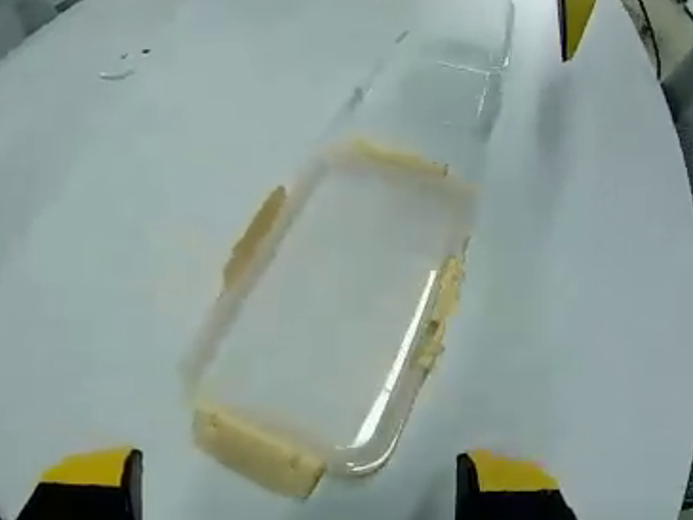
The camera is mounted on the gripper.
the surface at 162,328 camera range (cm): 20.1
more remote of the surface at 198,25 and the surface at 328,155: surface at 198,25
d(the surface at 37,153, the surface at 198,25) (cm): 25.7
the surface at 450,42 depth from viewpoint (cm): 35.1
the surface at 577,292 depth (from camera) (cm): 20.0
